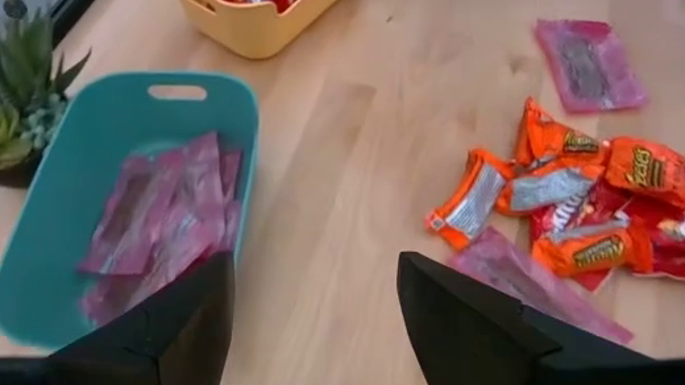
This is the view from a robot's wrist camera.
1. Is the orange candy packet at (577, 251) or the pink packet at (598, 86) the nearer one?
orange candy packet
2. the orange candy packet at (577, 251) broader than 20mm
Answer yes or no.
yes
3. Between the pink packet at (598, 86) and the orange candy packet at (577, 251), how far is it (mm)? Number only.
177
